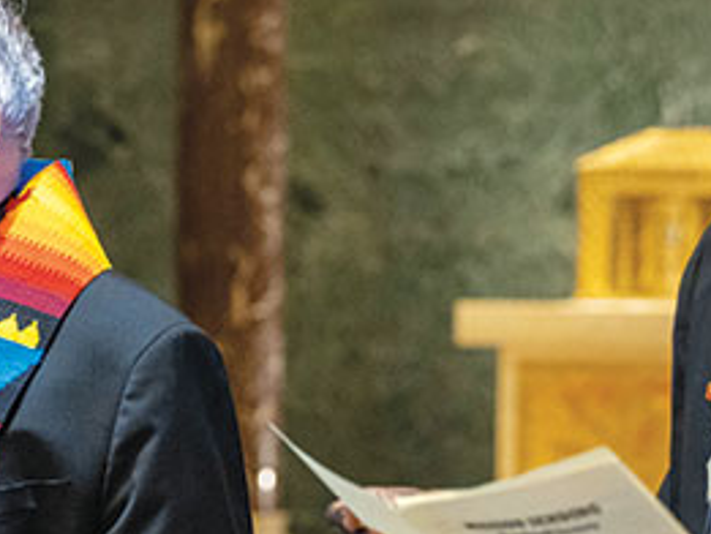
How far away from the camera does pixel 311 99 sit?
1295cm

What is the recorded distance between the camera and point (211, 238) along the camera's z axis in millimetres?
10886

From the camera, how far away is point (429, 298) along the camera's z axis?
42.7 ft

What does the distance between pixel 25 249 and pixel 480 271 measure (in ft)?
34.3

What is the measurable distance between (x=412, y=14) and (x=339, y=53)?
0.45 metres

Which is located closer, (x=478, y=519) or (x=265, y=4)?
(x=478, y=519)

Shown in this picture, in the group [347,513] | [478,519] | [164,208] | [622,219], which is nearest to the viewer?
[478,519]

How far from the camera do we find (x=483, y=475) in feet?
42.2

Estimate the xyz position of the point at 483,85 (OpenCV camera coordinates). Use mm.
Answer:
(677, -965, 13047)

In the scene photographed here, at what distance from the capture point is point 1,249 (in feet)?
8.58

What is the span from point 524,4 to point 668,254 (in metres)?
3.30

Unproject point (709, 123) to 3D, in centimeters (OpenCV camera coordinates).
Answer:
(183, -74, 1286)

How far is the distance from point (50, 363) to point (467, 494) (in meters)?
0.83

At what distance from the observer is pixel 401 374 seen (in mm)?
12993

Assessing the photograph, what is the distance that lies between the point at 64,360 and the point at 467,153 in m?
10.6

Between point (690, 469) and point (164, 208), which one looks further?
point (164, 208)

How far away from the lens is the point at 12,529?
8.10ft

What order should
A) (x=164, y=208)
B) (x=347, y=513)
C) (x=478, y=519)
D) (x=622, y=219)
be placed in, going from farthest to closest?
1. (x=164, y=208)
2. (x=622, y=219)
3. (x=347, y=513)
4. (x=478, y=519)

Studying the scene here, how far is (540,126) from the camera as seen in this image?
512 inches

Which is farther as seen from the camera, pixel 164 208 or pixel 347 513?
pixel 164 208

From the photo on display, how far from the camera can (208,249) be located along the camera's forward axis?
35.7ft

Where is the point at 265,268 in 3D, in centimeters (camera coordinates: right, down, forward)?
(-40, 1, 1090)

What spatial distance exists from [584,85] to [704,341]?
10675 mm
